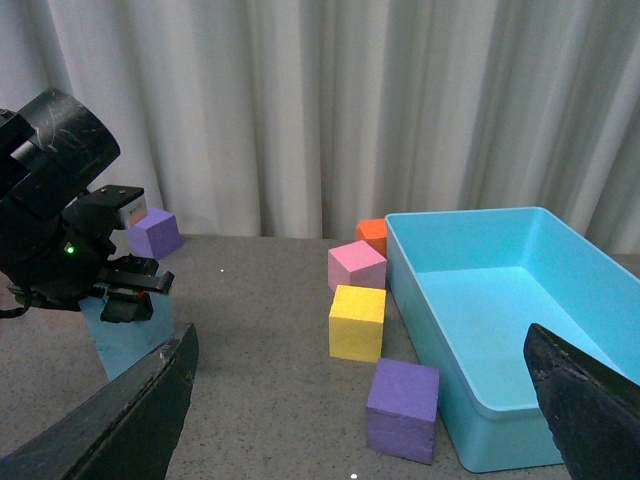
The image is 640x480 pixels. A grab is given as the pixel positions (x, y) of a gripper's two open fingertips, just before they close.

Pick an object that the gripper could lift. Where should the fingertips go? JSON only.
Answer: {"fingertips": [[323, 326], [389, 327]]}

